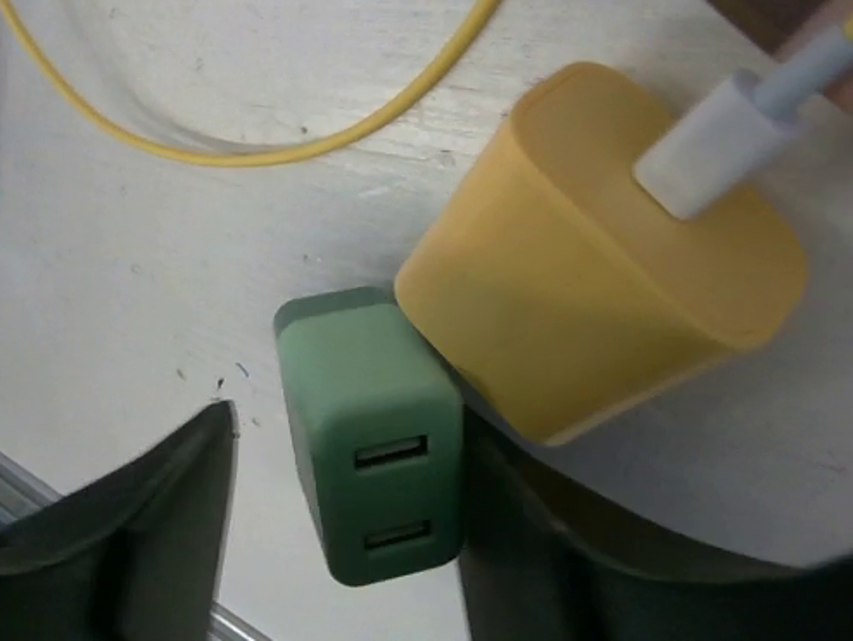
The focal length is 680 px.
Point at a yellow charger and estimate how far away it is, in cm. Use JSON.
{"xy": [598, 258], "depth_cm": 8.2}
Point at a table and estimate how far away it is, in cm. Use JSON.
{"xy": [88, 292], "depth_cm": 22.9}
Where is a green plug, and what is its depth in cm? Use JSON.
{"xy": [373, 456], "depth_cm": 11.4}
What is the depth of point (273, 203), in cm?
15.9
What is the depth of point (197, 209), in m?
0.18
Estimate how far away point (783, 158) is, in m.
0.10
